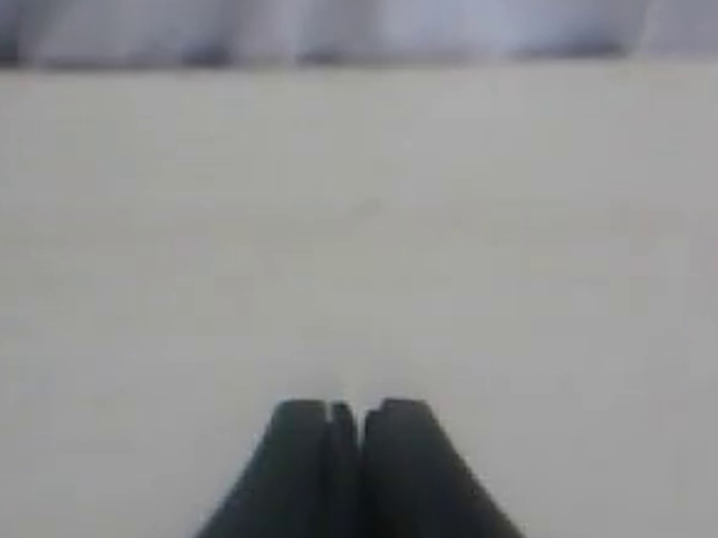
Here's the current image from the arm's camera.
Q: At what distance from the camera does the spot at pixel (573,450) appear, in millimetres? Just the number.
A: 504
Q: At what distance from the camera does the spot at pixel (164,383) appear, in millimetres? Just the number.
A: 536
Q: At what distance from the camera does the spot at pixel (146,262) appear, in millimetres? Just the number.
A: 594
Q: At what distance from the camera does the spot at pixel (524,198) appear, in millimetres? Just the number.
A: 624
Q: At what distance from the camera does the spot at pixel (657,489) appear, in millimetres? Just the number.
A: 488
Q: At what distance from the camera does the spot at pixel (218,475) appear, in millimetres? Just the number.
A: 499
